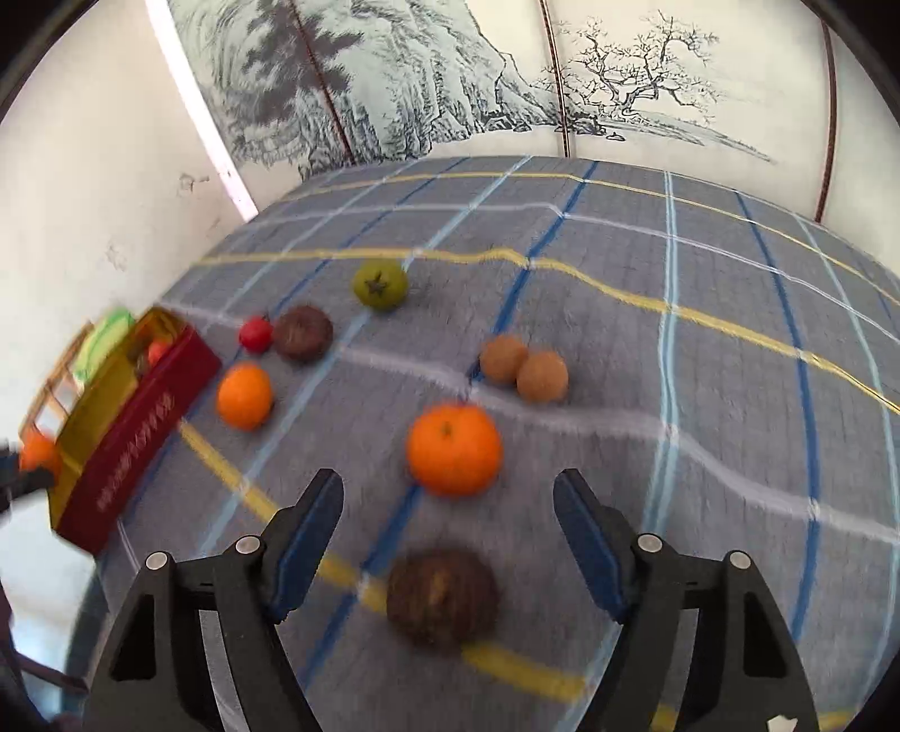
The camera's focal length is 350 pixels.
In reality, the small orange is 3.9 centimeters wide.
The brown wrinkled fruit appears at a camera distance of 9.7 centimeters.
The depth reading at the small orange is 12.9 centimeters.
